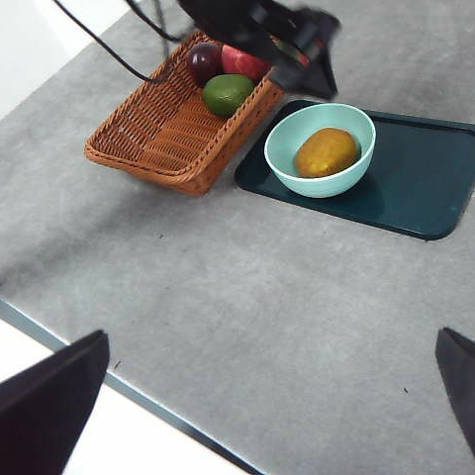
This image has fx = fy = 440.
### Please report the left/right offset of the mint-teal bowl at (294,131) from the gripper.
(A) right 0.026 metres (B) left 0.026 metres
(A) right 0.026 metres

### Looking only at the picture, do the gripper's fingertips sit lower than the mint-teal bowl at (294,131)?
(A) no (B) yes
(B) yes

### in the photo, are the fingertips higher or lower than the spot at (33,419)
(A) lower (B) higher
(B) higher

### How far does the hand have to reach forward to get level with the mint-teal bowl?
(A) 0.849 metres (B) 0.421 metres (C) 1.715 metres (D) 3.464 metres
(B) 0.421 metres

